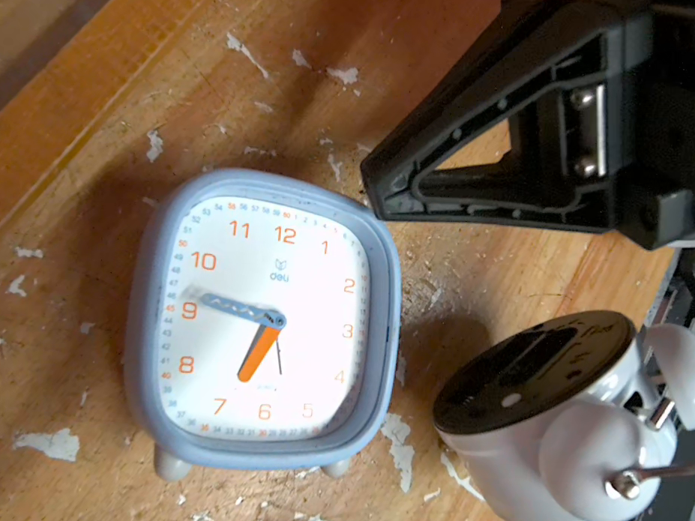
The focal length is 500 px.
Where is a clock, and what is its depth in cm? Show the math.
Location: (265, 311)
Edge pixels: (128, 325), (398, 325)
Apparent span = 398 - 128 = 270 px
Actual span ≈ 8.9 cm
Depth = focal length * actual span / apparent span = 500 * 8.9 / 270 = 16.5 cm
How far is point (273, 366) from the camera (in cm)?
16.5
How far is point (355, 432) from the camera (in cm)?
17.4
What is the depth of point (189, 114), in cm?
19.0
